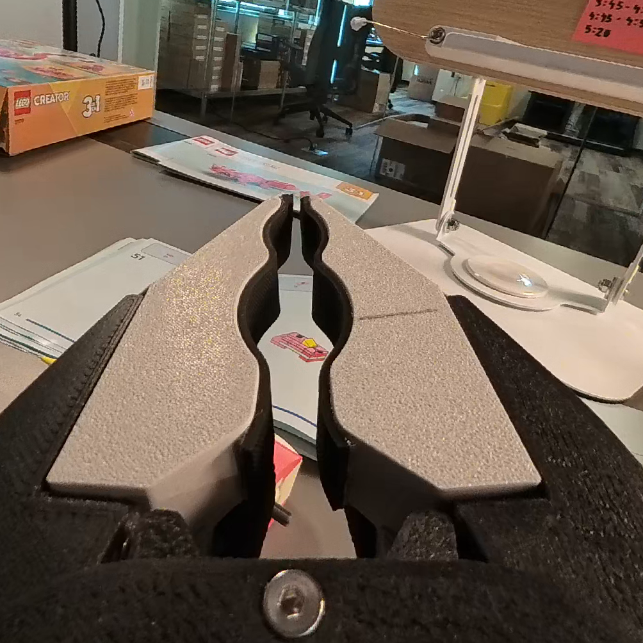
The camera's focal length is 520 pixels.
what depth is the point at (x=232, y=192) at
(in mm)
466mm
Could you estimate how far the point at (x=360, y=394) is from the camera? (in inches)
3in
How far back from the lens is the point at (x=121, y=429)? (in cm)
7cm
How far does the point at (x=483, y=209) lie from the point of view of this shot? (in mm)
2727mm
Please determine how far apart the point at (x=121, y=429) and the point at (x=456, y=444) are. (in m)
0.05m
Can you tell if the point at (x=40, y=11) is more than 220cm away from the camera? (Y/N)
Y
